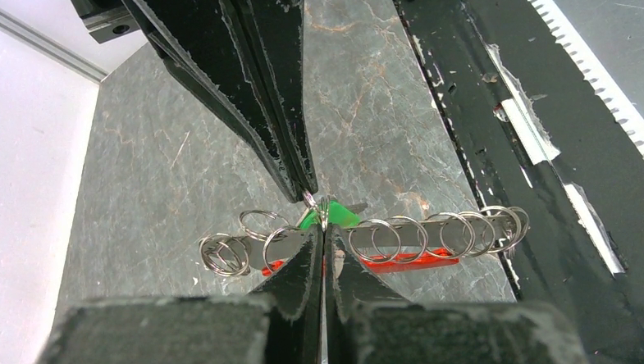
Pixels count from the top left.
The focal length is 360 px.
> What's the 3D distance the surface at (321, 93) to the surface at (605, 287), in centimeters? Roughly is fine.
approx 35 cm
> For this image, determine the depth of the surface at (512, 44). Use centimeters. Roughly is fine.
34 cm, roughly.
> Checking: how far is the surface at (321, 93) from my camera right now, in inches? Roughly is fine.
Depth: 18 in.
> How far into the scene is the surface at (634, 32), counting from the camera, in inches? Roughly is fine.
About 11 in from the camera.
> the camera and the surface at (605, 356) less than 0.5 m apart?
Yes
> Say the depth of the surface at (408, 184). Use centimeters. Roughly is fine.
35 cm, roughly.
